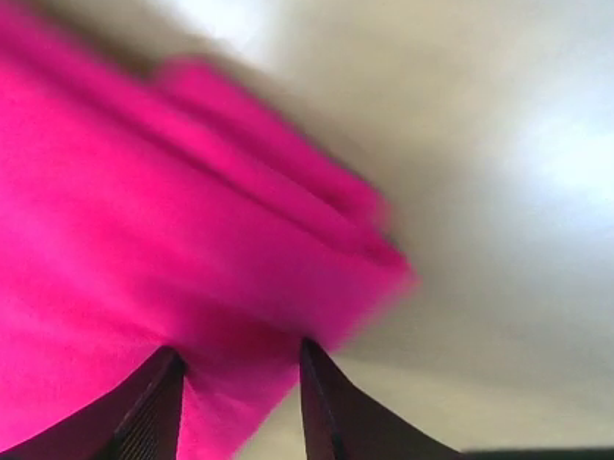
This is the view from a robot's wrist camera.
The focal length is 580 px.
L/R offset to the cloth at (11, 216) from the tips? No need to be exact.
left 2in
The cloth at (11, 216) — depth? No need to be exact.
5in
